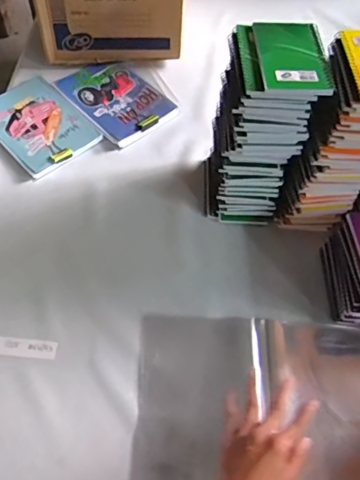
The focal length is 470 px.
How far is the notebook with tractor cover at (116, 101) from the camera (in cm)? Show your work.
Opposite edges: (54, 82), (178, 112)
Actual size ≈ 25.1 cm
Size in pixels = √((178 − 54)² + (112 − 82)²) = 128 px
Depth = focal length × actual size / size in pixels = 470 × 25.1 / 128 = 92.2 cm
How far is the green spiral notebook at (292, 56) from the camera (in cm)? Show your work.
Opposite edges: (252, 24), (332, 93)
Actual size ≈ 13.2 cm
Size in pixels = √((332 − 252)² + (93 − 24)²) = 106 px
Depth = focal length × actual size / size in pixels = 470 × 13.2 / 106 = 58.5 cm
